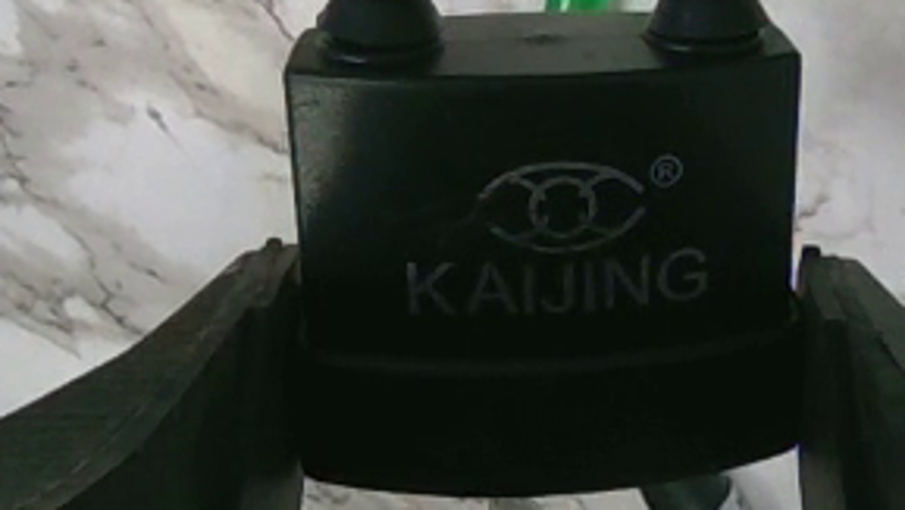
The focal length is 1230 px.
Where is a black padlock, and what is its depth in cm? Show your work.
Location: (549, 201)
Endpoints: (292, 56), (796, 56)
Apparent size = 796 - 292 = 504 px
Real size ≈ 5.1 cm
Distance = focal length · real size / apparent size = 1230 · 5.1 / 504 = 12.4 cm
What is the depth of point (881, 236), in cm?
27.2
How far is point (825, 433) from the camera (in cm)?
11.8
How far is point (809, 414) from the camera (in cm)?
12.6
